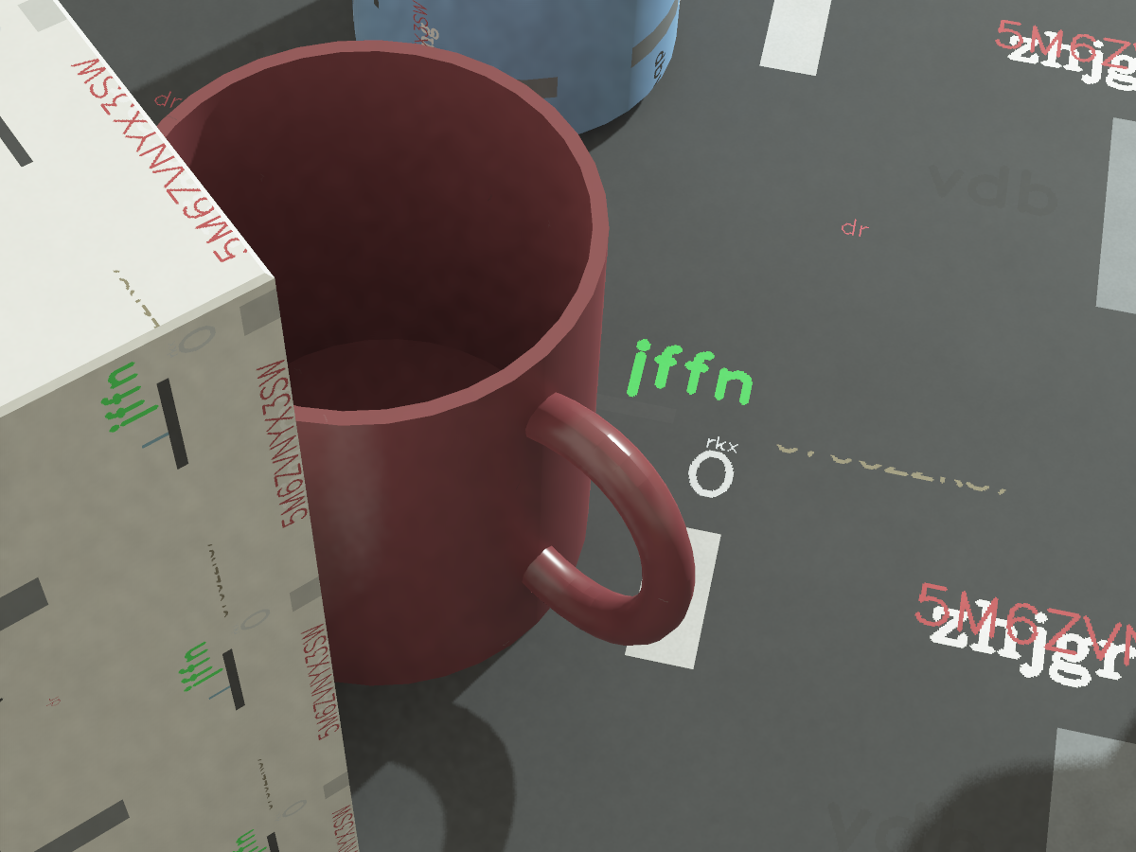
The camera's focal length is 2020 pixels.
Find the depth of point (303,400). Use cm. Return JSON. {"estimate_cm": 46.3}
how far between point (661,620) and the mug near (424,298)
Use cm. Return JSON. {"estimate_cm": 11.3}
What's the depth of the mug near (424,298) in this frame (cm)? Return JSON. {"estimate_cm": 46.0}
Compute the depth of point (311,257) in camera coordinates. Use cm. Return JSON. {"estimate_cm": 44.3}
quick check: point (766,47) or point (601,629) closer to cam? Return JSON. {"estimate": "point (601,629)"}
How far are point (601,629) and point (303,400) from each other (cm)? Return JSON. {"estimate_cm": 10.1}
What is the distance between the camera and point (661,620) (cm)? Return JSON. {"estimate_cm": 38.3}
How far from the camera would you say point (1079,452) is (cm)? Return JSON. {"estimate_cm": 46.6}
